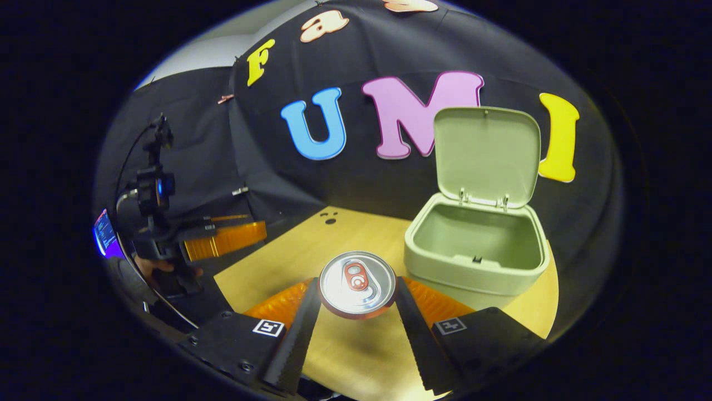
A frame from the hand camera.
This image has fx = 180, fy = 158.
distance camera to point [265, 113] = 662 millimetres
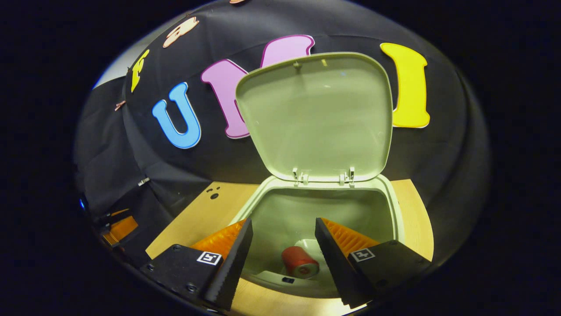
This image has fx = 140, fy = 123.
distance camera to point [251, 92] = 156 millimetres
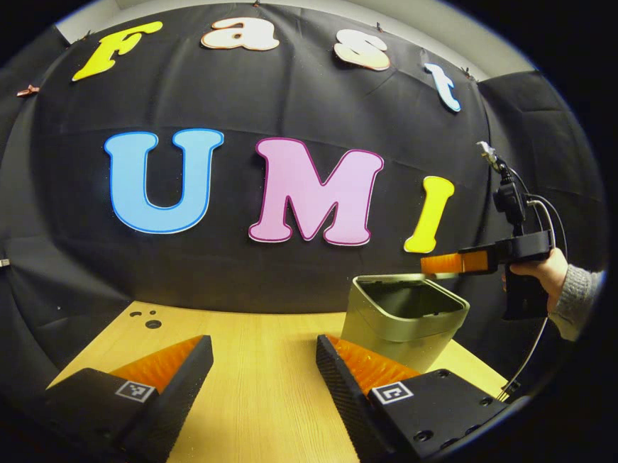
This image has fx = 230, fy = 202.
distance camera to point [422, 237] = 710 millimetres
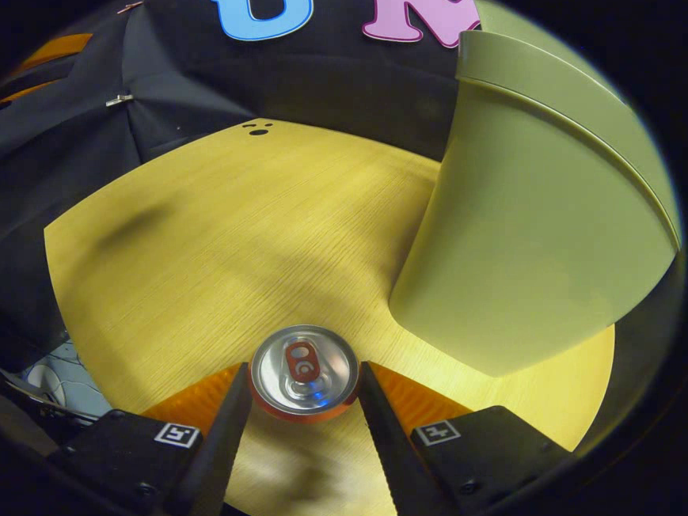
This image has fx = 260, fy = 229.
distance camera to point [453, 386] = 194 millimetres
